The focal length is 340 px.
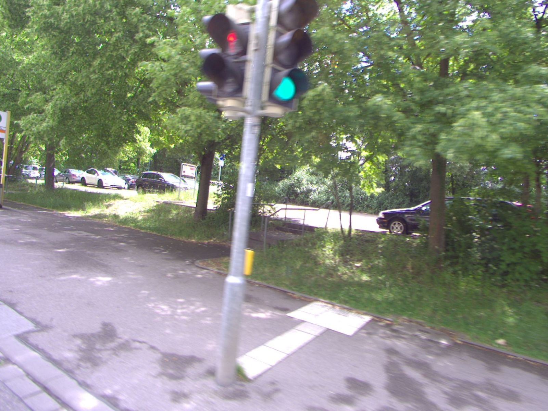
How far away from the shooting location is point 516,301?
5807mm

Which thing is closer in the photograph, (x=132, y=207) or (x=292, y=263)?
(x=292, y=263)

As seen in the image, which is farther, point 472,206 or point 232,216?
point 232,216

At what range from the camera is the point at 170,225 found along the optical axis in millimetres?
11422

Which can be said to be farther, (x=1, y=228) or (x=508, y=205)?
(x=1, y=228)

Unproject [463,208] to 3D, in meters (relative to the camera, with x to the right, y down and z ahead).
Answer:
(4.74, 0.07, 8.21)

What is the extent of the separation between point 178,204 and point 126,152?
1075 cm

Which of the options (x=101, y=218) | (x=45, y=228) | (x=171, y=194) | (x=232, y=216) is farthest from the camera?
(x=171, y=194)

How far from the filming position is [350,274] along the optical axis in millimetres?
7086

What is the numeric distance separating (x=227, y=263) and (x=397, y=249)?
4490mm

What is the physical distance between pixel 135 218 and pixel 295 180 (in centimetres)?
2002

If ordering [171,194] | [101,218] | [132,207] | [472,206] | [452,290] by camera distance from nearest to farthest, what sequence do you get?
[452,290], [472,206], [101,218], [132,207], [171,194]

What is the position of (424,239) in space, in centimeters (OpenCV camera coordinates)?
(385, 84, 843)

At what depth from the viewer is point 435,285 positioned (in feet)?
21.5

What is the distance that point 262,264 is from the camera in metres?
7.29

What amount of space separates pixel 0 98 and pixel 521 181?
19.3 m

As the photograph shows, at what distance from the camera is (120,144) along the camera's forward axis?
32.5ft

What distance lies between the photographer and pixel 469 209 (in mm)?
8375

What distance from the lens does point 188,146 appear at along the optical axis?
8969mm

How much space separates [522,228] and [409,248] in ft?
8.83

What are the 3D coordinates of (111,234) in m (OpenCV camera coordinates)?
(-4.44, 0.78, 9.52)

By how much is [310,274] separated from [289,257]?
5.70 ft

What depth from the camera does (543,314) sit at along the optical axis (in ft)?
16.1
